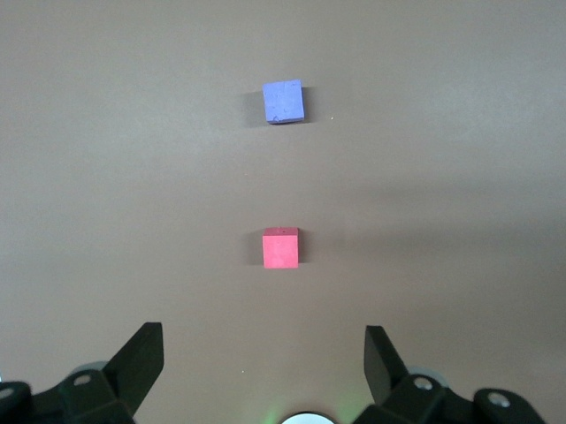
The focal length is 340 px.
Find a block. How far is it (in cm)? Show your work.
Pixel: (284, 94)
Edge pixels: (281, 82), (285, 122)
Size in pixels = sqrt((285 - 281)^2 + (122 - 82)^2) = 40 px
Physical size ≈ 6.3 cm
Distance = focal length * physical size / size in pixels = 340 * 6.3 / 40 = 53.5 cm
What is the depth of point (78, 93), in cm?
61.1
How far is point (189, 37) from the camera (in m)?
0.587
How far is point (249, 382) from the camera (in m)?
0.709
